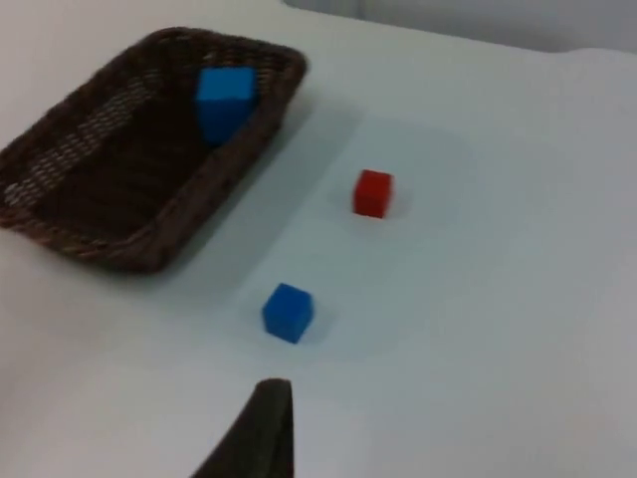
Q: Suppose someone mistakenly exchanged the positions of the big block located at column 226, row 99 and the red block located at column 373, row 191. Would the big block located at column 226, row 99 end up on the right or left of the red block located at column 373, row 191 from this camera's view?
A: Right.
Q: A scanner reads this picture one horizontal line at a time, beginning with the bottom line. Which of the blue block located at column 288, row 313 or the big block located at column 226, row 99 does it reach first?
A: The blue block.
